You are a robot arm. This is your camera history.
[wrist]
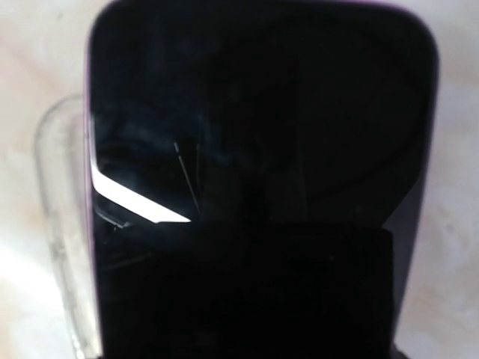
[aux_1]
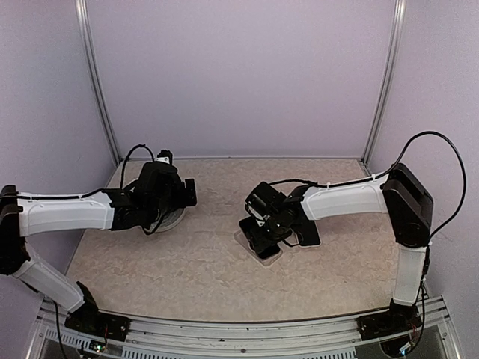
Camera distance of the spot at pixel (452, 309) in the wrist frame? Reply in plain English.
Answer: Close to 4.4 inches.
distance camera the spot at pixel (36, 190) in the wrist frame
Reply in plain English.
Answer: 4.4 inches.
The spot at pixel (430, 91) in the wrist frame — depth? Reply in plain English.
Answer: I'd estimate 4.4 inches.
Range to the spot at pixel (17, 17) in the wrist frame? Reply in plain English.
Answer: The camera is 4.4 inches from the spot at pixel (17, 17) in the wrist frame.
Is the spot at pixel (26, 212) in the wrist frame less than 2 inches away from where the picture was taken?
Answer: no
